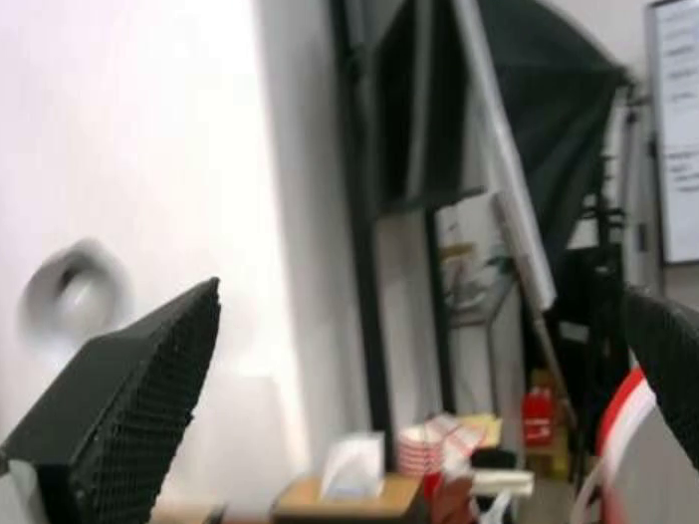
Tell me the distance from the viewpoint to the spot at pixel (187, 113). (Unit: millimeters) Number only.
891
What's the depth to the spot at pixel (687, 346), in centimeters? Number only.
9.3
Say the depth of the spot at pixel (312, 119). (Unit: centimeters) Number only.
86.1
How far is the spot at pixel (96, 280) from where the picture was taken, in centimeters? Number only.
65.7
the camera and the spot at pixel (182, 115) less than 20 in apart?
No.
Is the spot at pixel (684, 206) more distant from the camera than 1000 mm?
Yes.
